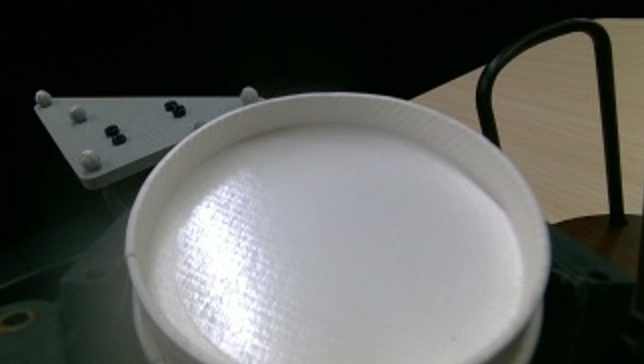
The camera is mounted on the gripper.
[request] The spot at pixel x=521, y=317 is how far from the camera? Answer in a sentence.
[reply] In camera coordinates, the spot at pixel x=521, y=317 has a depth of 2.6 inches.
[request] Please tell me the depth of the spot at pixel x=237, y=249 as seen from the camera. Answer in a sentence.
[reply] Measured from the camera, the spot at pixel x=237, y=249 is 2.9 inches away.
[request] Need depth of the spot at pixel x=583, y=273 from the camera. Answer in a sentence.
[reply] Looking through the camera, the spot at pixel x=583, y=273 is about 2.8 inches away.
